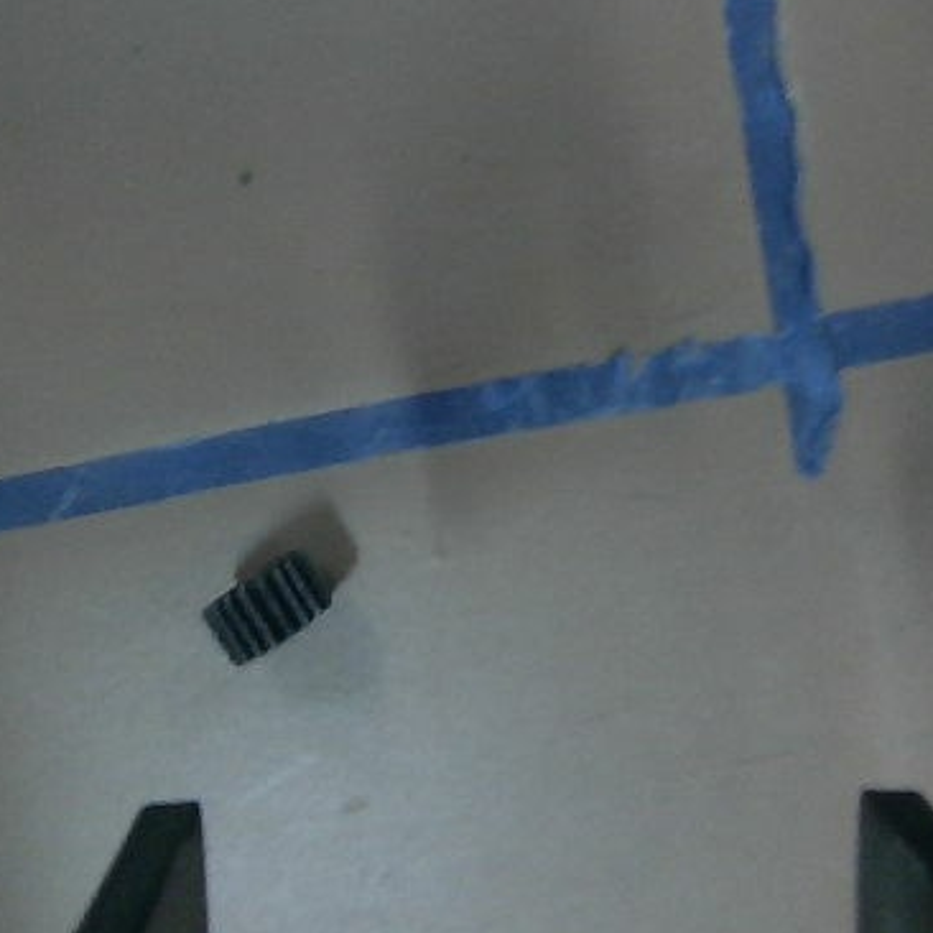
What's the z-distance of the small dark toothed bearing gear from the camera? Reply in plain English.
Looking through the camera, the small dark toothed bearing gear is about 220 millimeters away.
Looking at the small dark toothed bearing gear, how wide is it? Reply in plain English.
Width-wise, the small dark toothed bearing gear comes in at 13 millimeters.
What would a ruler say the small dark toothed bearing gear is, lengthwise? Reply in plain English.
The span of the small dark toothed bearing gear along its longest direction is 22 millimeters.
